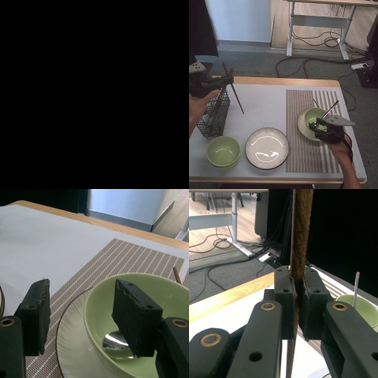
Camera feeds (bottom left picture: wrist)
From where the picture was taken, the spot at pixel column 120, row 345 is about 19cm away.
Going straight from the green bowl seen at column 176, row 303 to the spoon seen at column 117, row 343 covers 8cm.
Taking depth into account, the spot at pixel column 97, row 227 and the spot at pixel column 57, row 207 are 127cm apart.
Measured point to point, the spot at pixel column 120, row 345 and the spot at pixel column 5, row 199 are 150cm apart.
